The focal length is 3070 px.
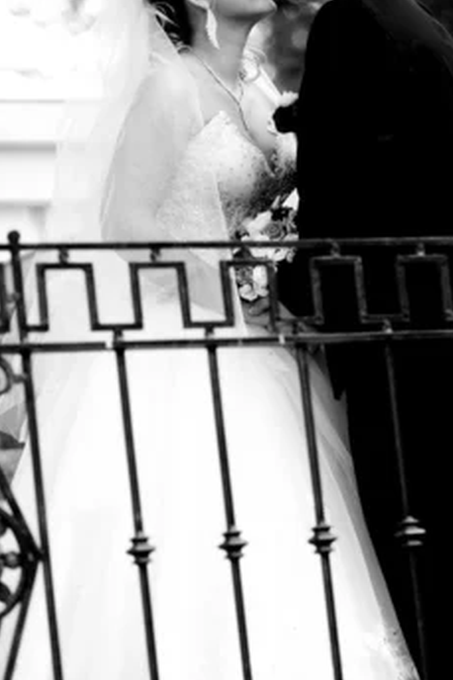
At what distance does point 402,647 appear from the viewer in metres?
7.09

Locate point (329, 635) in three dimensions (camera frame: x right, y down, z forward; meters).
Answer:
(0.21, 0.62, 6.40)

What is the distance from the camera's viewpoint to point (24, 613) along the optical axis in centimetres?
568

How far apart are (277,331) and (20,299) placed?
70cm

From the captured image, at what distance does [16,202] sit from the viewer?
1147cm

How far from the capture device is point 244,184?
8093mm

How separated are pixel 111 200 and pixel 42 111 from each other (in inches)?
147

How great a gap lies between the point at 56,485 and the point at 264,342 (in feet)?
4.19

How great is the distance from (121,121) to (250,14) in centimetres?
54

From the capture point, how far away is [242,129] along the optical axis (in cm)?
821

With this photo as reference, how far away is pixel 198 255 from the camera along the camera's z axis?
7.82 meters

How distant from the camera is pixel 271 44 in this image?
37.9 meters

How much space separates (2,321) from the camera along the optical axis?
581 cm

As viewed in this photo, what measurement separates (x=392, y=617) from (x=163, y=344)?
145 cm

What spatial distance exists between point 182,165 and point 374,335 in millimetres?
1769

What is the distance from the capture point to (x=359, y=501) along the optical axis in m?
7.36

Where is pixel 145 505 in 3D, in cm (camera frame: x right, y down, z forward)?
(-19, 39, 721)

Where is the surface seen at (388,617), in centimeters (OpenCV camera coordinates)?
(38, 65, 714)
